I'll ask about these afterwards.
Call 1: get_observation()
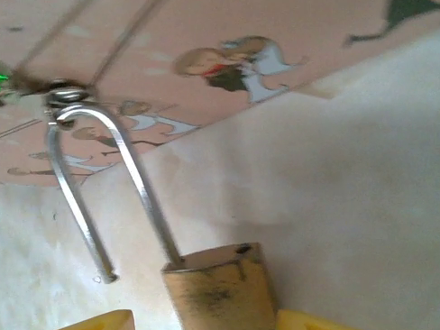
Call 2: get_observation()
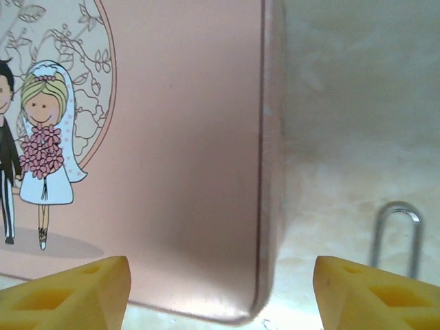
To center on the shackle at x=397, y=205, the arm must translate right.
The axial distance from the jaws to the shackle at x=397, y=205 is 0.064 metres.
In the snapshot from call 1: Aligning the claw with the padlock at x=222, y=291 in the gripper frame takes 0.005 metres right and 0.004 metres up.
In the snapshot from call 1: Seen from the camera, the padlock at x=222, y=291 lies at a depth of 0.099 metres.
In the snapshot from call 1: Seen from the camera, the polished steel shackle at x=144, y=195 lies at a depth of 0.102 metres.
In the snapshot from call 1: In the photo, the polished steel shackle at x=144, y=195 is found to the left of the gripper.
